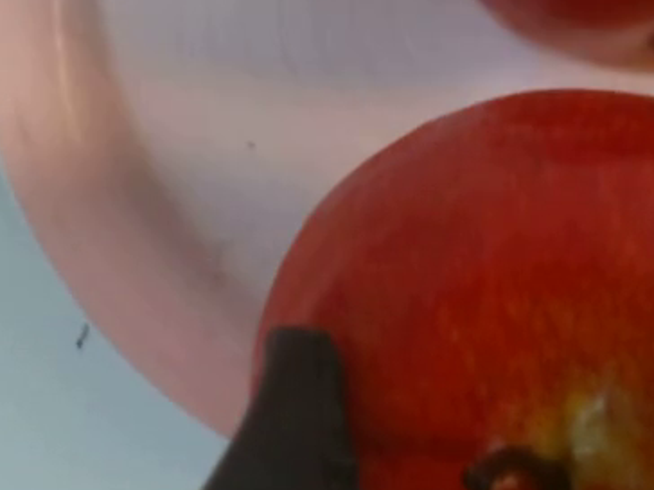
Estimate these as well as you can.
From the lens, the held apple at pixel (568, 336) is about 100 millimetres away.
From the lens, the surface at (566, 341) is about 100 millimetres away.
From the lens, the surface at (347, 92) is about 210 millimetres away.
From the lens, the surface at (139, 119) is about 213 millimetres away.
